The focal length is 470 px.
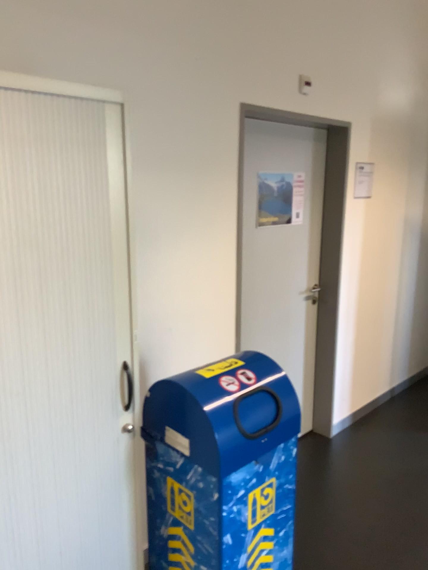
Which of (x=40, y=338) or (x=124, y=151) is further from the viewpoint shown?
(x=124, y=151)

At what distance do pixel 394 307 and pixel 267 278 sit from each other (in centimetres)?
144

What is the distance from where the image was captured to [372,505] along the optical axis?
245 centimetres

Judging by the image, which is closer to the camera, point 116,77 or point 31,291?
point 31,291

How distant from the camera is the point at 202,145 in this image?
6.56 ft

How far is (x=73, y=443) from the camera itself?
1.26 metres

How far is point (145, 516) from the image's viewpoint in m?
1.56

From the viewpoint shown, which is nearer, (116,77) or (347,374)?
(116,77)

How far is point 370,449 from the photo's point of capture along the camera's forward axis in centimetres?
297

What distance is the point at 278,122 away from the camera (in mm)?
2502

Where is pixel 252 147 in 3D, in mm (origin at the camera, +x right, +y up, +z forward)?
(198, 674, 2395)

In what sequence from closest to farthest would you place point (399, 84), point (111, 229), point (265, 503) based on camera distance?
1. point (111, 229)
2. point (265, 503)
3. point (399, 84)

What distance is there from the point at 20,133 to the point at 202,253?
3.75 ft

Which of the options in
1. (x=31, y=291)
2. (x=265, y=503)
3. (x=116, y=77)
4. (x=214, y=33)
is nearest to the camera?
(x=31, y=291)

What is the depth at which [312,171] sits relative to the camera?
9.34ft

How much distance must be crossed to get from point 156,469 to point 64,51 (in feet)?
4.58

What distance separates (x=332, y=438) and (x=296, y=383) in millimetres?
450

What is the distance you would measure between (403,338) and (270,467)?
8.68 feet

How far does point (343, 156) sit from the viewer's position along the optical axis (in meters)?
2.83

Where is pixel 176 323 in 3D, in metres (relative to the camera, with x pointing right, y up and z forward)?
(-0.16, -0.19, 2.05)

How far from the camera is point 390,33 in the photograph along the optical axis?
9.76 ft

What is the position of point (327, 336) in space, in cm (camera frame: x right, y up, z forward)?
(76, -38, 311)

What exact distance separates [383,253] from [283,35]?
5.69 feet
